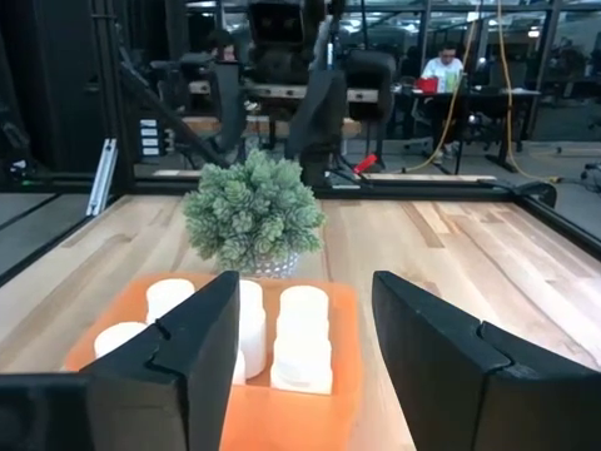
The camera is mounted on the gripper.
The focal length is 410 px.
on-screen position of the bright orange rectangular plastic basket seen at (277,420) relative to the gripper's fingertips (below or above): below
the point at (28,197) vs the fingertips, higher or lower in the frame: higher
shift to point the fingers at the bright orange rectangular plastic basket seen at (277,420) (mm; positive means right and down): -10, 131
